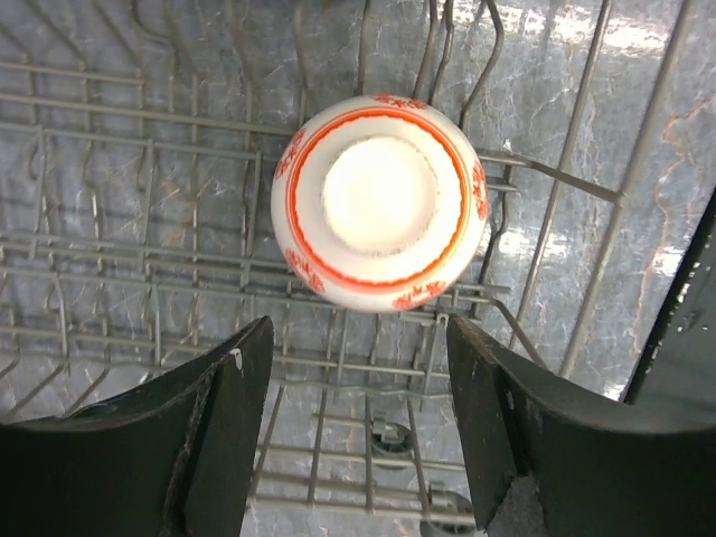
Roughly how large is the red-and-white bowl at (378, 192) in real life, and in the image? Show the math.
Actual size ≈ 10.0 cm
Opposite edges: (283, 251), (476, 155)
Size in pixels = √((476 - 283)² + (251 - 155)²) = 216 px
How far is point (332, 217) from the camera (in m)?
0.178
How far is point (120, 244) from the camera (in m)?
0.262
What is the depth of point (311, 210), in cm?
18.8
